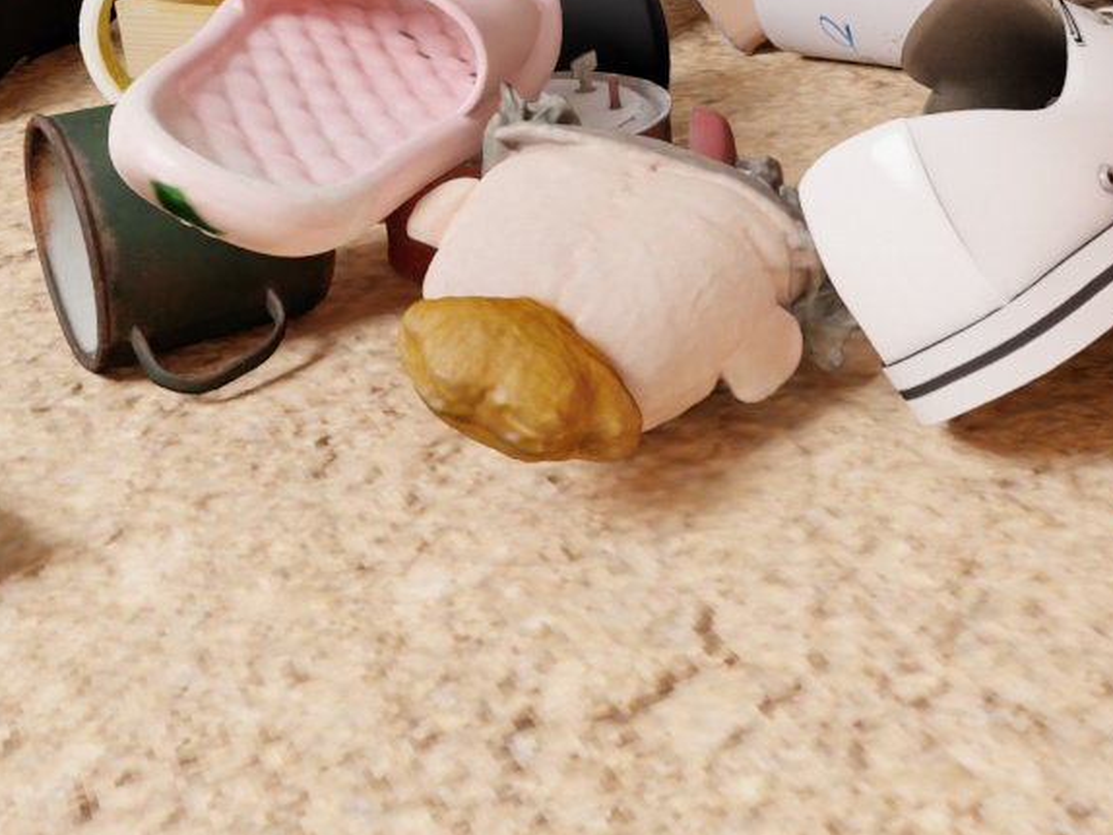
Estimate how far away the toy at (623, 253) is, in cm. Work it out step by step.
Edge pixels: (400, 320), (851, 320)
Real size ≈ 12.6 cm
Size in pixels = 851 - 400 = 451 px
Focal length ≈ 1780 px
Depth = focal length * real size / size in pixels = 1780 * 12.6 / 451 = 49.7 cm
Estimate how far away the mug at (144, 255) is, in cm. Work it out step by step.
Edge pixels: (32, 116), (319, 304)
Real size ≈ 11.2 cm
Size in pixels = sqrt((319 - 32)^2 + (304 - 116)^2) = 343 px
Depth = focal length * real size / size in pixels = 1780 * 11.2 / 343 = 58.1 cm
